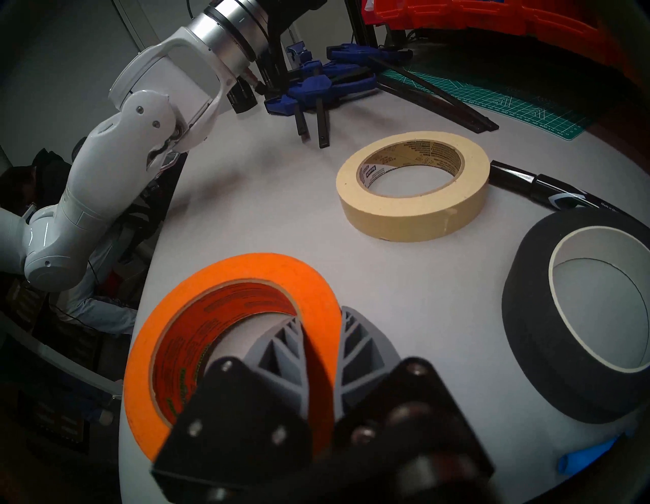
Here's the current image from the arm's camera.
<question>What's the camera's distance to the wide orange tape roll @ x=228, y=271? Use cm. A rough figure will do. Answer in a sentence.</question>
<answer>Its depth is about 15cm.</answer>
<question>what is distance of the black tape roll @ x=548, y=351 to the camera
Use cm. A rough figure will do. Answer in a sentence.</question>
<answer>It's about 8cm away.</answer>
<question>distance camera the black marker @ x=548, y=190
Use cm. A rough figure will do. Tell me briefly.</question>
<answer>14cm, roughly.</answer>
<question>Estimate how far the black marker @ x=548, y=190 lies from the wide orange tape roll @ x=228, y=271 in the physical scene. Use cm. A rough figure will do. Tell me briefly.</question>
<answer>~21cm</answer>
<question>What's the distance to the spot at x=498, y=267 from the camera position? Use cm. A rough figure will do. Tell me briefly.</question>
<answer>13cm.</answer>
